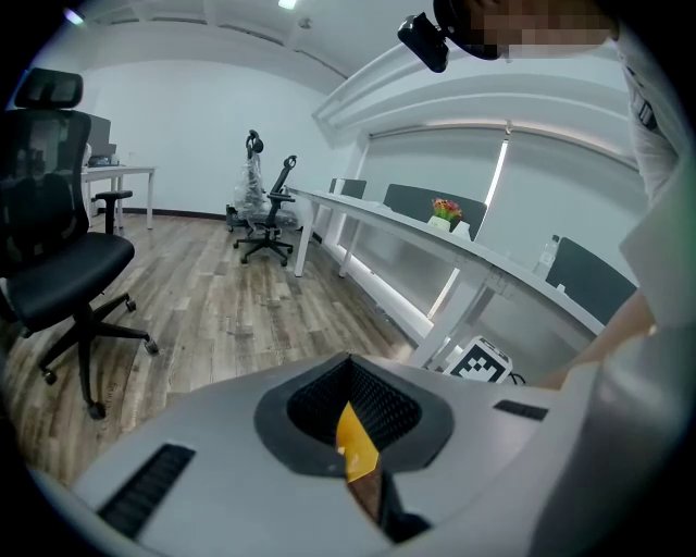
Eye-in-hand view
Calculate the distance from the spot at pixel [350, 133] to the spot at pixel [233, 314]. Measure in meters. Answer in a sentence. The real-world distance between the spot at pixel [350, 133] and the spot at pixel [233, 314] is approximately 2.70 m.
how far the spot at pixel [249, 369] from the spot at pixel [431, 152]
Measure in meters. Answer in a sentence. A straight line from the spot at pixel [249, 369] to the spot at pixel [431, 152] would be 2.05 m long.
Length of the straight line joining the spot at pixel [408, 163] and the spot at pixel [215, 275] (meters)? Answer in a sentence. Measured in 3D, the distance from the spot at pixel [408, 163] to the spot at pixel [215, 275] is 2.03 m.
